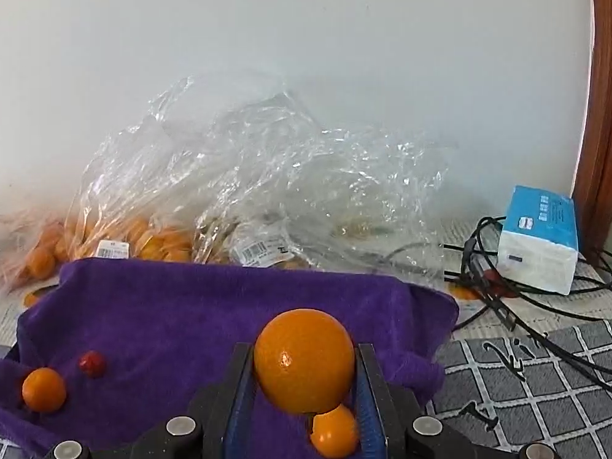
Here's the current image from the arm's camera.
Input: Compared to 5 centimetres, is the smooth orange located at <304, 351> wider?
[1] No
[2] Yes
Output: [1] No
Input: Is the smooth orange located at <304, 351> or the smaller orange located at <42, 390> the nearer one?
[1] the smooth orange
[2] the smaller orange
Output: [1] the smooth orange
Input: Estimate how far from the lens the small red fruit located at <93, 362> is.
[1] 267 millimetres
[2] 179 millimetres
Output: [1] 267 millimetres
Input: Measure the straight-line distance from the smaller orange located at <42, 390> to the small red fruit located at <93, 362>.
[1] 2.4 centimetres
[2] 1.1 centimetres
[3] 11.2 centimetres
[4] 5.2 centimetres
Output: [4] 5.2 centimetres
